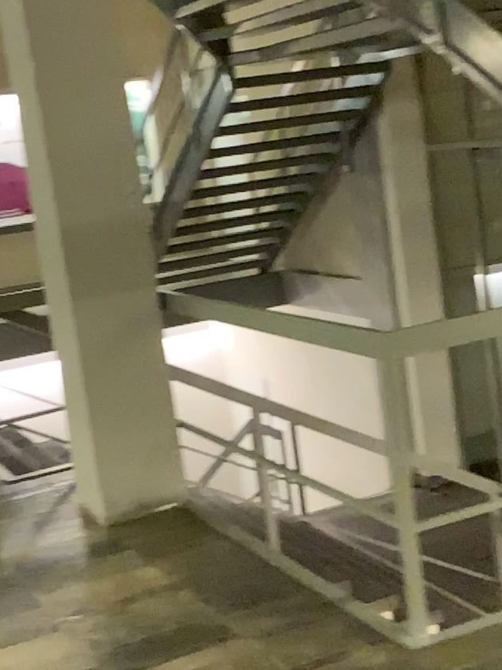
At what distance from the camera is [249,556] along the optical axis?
4.54m

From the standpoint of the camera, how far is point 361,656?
3.54 m

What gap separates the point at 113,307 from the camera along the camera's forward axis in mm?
4979

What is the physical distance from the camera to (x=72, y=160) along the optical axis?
4.84 metres

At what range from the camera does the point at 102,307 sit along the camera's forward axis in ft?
16.2

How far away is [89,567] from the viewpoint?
457 centimetres
